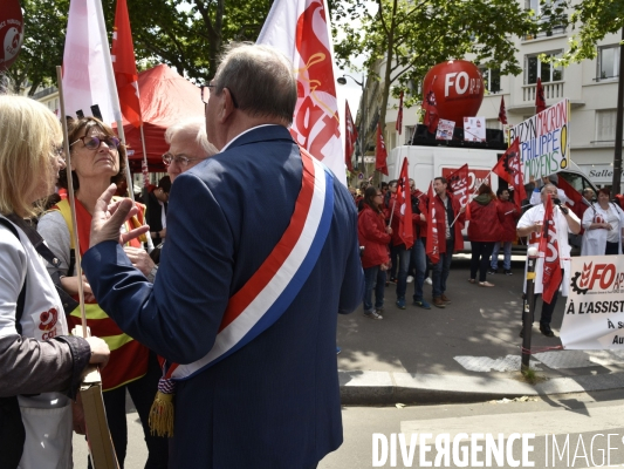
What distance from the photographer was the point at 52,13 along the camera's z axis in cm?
1576

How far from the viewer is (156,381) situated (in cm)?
259

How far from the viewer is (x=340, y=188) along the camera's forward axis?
1.89 meters

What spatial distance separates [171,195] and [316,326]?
559 millimetres

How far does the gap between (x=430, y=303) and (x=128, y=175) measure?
23.6 ft

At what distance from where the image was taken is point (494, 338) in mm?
7138

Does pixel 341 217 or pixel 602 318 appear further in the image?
pixel 602 318

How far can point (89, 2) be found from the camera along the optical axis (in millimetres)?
3123

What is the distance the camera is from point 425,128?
12930mm

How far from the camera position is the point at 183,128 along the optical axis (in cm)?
280

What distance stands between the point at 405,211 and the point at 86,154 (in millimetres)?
6146

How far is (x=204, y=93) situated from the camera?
1.91 meters

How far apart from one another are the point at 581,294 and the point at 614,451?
2.10m

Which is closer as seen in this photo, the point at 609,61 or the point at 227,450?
the point at 227,450

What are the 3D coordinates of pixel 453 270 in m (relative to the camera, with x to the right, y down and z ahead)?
(3.02, 0.76, 12.50)

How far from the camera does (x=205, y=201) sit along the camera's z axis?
4.79ft

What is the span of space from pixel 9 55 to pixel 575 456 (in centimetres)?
457

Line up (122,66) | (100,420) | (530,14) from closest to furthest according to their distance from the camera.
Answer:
1. (100,420)
2. (122,66)
3. (530,14)

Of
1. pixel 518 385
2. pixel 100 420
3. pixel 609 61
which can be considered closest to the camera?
pixel 100 420

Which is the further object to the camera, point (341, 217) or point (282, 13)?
point (282, 13)

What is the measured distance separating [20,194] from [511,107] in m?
31.2

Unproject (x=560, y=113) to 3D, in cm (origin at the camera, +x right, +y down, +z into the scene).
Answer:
(292, -143, 687)

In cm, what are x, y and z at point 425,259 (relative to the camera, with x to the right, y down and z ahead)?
(170, 38, 879)
